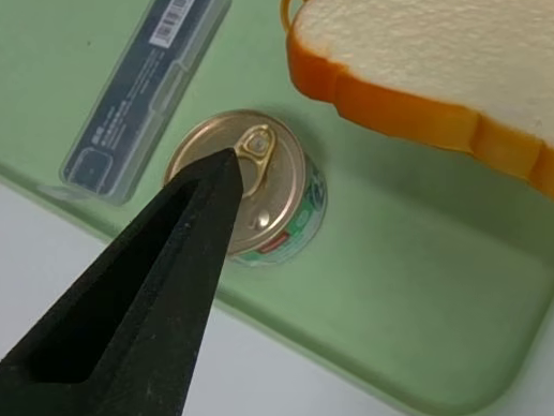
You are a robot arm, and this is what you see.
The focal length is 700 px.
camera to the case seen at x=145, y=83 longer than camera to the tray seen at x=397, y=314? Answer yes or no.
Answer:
yes
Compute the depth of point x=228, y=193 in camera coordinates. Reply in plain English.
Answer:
Close to 117mm.
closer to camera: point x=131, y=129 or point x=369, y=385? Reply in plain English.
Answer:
Point x=369, y=385, by the look of it.
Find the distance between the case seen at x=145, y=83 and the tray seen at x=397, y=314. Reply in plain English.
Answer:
roughly 175mm
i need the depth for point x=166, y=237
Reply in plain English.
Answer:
I'd estimate 100mm.
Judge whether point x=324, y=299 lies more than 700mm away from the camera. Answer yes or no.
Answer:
no
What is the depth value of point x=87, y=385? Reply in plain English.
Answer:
Roughly 77mm.
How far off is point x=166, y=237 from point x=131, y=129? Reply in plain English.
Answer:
Around 278mm.
